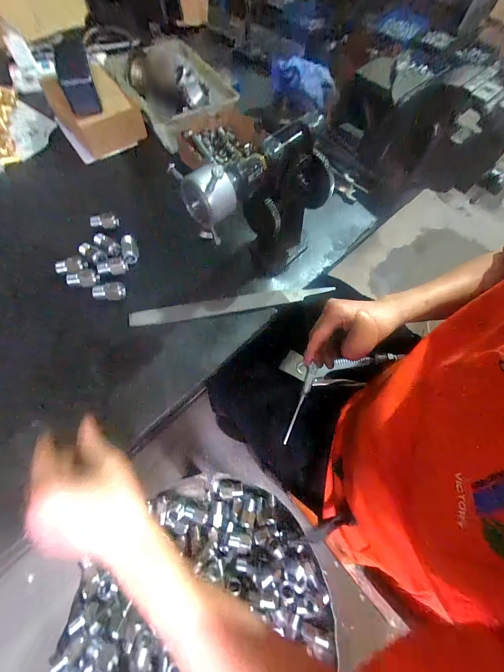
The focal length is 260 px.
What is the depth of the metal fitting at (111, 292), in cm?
37.4
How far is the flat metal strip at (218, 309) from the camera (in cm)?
38.8
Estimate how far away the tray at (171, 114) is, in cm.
52.0
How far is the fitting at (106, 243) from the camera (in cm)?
40.8
